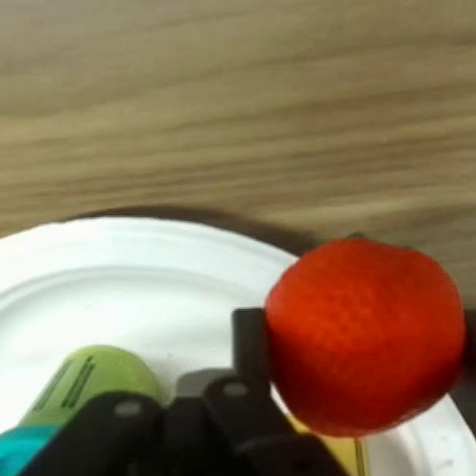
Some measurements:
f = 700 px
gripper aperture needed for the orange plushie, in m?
about 0.042 m
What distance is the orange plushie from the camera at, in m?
about 0.141 m
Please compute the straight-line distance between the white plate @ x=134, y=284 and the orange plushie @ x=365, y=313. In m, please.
about 0.106 m
